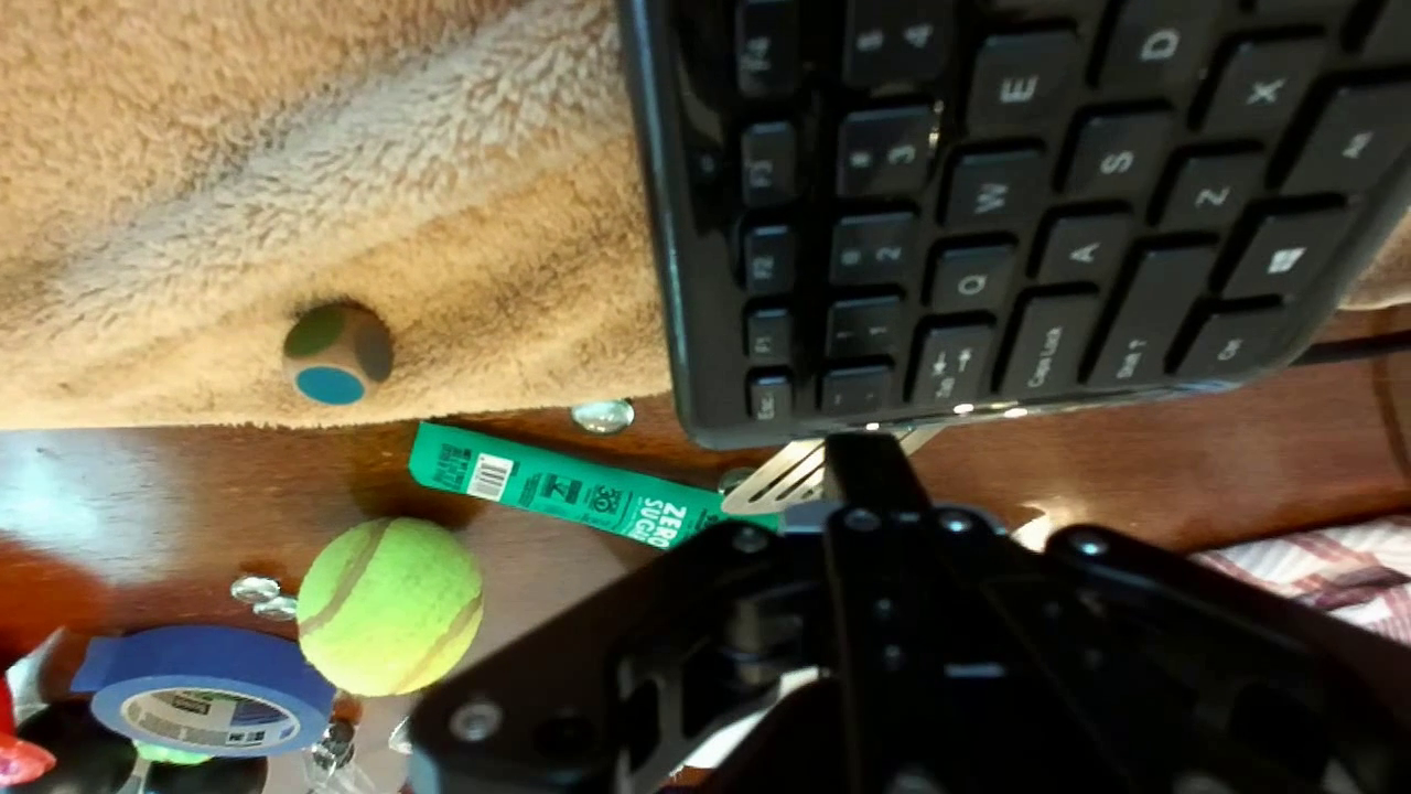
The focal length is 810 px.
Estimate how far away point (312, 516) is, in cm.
30.7
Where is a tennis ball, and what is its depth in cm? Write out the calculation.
Location: (391, 607)
Edges: (387, 518), (387, 696)
Size in the image = 696 - 518 = 178 px
True size ≈ 6.1 cm
Depth = focal length * true size / size in the image = 810 * 6.1 / 178 = 27.8 cm
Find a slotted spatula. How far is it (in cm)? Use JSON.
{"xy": [777, 480], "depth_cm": 23.8}
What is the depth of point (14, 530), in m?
0.312
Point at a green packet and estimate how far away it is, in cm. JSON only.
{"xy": [551, 485], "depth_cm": 26.8}
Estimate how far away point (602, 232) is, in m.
0.187
